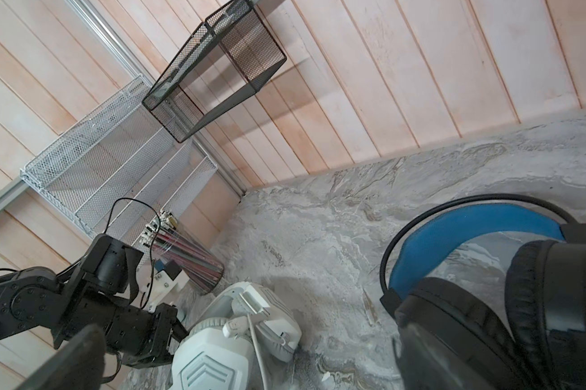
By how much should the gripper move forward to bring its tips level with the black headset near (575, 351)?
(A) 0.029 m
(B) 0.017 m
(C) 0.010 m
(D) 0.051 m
D
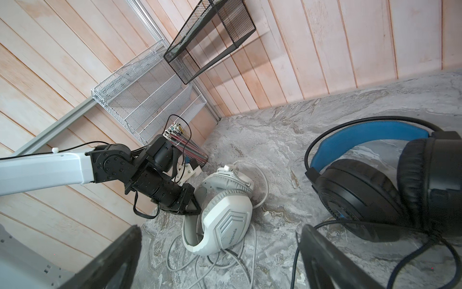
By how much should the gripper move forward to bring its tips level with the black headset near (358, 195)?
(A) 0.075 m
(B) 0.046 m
A
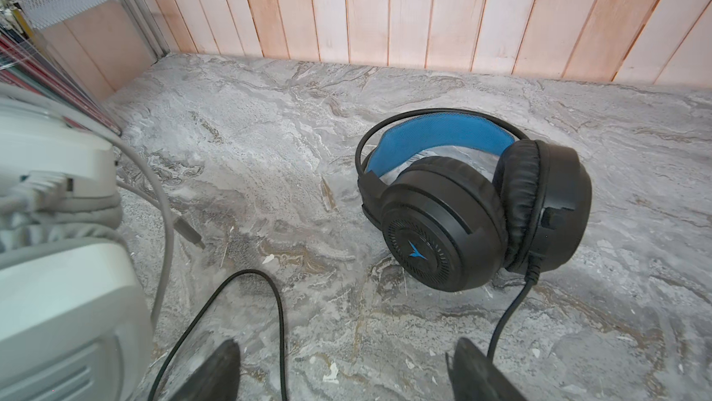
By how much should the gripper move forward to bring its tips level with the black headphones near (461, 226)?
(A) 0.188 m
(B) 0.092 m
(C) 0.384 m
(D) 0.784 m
B
